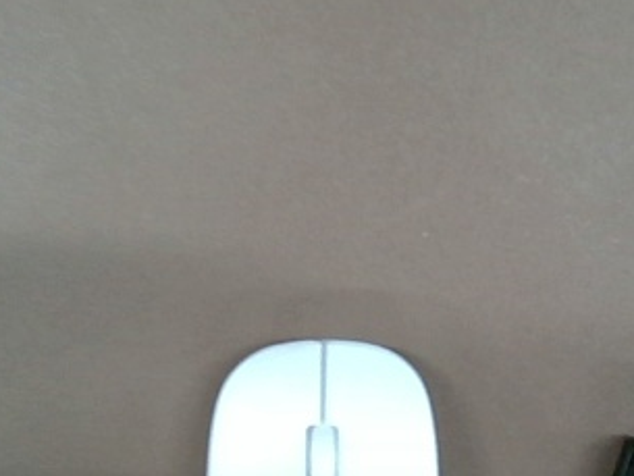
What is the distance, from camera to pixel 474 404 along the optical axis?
20.5cm

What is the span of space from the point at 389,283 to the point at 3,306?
0.329 ft

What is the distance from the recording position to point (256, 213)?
0.21 meters

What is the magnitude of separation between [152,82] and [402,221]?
7.2cm

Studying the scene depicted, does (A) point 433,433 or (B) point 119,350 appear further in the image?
(B) point 119,350

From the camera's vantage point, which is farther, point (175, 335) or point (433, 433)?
point (175, 335)

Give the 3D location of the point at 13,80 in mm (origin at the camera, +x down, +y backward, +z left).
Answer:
(-39, -214, 76)

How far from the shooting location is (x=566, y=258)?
20.3 centimetres

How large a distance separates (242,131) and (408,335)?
6.7 centimetres

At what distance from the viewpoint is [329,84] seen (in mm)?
208

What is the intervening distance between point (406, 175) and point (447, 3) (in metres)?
0.04

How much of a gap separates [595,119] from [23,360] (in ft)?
0.52

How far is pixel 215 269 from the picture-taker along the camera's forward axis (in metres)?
0.21

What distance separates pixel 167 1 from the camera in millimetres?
211

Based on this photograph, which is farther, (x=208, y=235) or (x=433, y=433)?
(x=208, y=235)

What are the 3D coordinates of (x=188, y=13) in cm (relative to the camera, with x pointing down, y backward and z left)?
(-5.6, -21.1, 3.2)

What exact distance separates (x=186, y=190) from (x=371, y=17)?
6.4 cm

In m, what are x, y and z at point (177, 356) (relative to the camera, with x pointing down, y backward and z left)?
(0.031, -0.211, 0.036)

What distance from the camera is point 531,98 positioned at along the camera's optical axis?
0.669 ft

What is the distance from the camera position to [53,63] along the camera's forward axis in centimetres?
21.3

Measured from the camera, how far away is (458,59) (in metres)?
0.20
